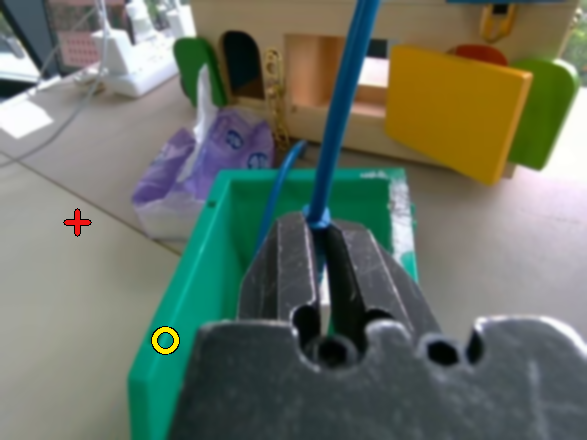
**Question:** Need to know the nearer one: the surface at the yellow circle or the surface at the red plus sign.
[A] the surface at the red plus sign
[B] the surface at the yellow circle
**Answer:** B

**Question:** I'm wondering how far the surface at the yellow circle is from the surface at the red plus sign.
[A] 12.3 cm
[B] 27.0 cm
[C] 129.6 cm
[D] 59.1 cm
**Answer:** B

